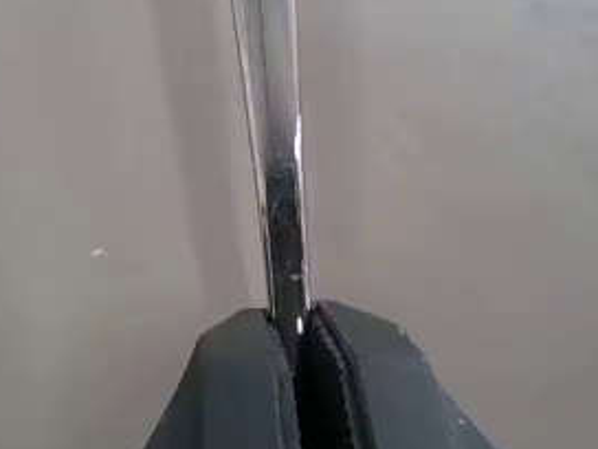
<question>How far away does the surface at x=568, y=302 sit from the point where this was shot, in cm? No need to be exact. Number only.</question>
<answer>11</answer>
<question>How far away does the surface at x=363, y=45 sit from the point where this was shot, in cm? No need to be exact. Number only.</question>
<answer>13</answer>
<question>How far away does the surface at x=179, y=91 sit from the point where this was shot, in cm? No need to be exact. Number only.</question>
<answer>12</answer>
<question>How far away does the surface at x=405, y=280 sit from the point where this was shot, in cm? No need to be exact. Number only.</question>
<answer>11</answer>
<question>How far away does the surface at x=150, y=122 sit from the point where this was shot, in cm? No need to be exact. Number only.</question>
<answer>12</answer>
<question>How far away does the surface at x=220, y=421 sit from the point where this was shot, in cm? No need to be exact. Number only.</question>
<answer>7</answer>
